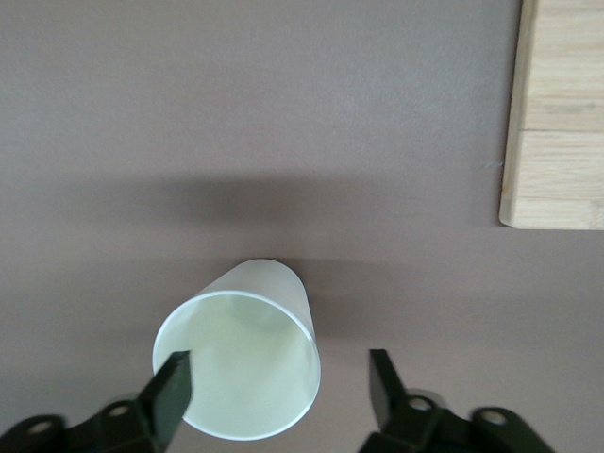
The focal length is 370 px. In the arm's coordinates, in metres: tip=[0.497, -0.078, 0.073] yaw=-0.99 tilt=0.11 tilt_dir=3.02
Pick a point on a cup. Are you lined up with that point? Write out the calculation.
Cup: at (247, 363)
Where the gripper would land: (294, 295)
Gap right in the image ≈ -0.024 m
Gap up in the image ≈ -0.026 m
Image right, in the arm's axes = (cos(yaw), sin(yaw)) = (cos(-0.99), sin(-0.99)) = (0.549, -0.836)
Image up, in the arm's axes = (-sin(yaw), cos(yaw)) = (0.836, 0.549)
Move = gap right * image right + gap up * image up = -0.024 * (0.549, -0.836) + (-0.026) * (0.836, 0.549) = (-0.035, 0.006) m
Target = tip + move = (0.497, -0.078) + (-0.035, 0.006) = (0.462, -0.072) m
Distance to move = sqrt((-0.035)^2 + 0.006^2) = 0.036 m
Lined up (within 0.02 m)? 0.036 >= 0.02, so no
